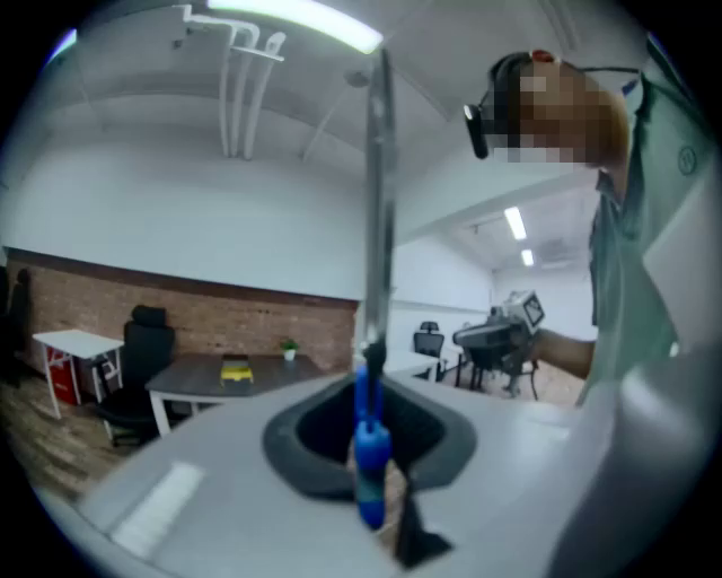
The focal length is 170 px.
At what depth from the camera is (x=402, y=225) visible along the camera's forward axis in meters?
1.715

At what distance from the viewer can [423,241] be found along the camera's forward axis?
2884 mm

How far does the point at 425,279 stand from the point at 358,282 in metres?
1.386

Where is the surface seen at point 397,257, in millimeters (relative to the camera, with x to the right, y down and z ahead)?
(517, -449, 2436)

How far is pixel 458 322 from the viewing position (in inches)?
143.74

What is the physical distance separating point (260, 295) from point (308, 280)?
0.502 metres

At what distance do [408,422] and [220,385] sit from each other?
1210 mm

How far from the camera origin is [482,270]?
4.652 meters

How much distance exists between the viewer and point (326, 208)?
6.054 ft

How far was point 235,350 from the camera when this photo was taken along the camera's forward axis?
1317 millimetres

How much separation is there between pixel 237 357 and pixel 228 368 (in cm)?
15.9

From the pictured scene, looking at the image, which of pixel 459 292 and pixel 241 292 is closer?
pixel 241 292

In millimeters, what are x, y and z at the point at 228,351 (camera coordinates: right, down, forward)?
(-1240, 586, 1279)

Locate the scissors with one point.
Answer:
(377, 247)

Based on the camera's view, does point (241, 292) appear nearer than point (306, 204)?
Yes

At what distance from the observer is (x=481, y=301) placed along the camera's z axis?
4.364 meters

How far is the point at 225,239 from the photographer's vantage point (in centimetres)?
123.6

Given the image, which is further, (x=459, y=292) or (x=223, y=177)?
(x=459, y=292)
